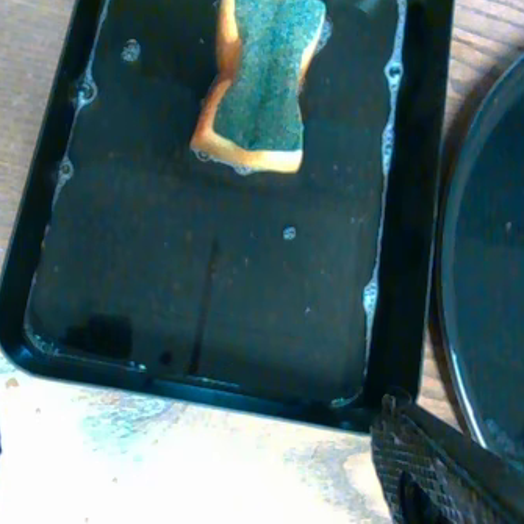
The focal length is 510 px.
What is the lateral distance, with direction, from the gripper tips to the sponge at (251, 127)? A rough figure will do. Right: 31 mm.
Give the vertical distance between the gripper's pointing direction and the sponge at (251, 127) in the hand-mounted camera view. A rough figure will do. Up: 15 mm.
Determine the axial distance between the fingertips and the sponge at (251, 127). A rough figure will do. 173 mm.
